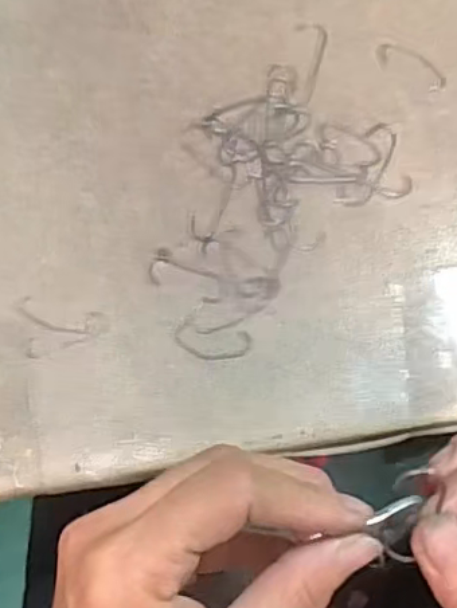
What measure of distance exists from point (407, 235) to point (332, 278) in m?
0.043

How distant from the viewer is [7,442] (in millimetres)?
365

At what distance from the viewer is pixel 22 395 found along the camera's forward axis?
1.221 ft

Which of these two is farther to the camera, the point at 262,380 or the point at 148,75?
the point at 148,75

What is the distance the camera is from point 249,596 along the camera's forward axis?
0.203 metres

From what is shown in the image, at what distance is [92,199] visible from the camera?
405 millimetres

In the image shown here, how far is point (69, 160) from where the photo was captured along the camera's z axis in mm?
410

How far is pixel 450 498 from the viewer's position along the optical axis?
0.215m

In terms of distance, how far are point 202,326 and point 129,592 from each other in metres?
0.215

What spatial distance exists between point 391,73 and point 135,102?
13.1 centimetres

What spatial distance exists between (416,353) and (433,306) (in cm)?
2.4

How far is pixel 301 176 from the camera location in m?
0.411

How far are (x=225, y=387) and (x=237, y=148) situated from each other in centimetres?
12.2

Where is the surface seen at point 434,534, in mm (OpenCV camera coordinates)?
(57, 63, 207)

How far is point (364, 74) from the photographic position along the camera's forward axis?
0.426 m

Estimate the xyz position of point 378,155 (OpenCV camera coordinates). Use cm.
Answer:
(7.4, -7.1, 41.5)

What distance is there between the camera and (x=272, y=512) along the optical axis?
7.59 inches

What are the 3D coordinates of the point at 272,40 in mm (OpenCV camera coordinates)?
(21, -129, 430)

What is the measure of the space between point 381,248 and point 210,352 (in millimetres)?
99
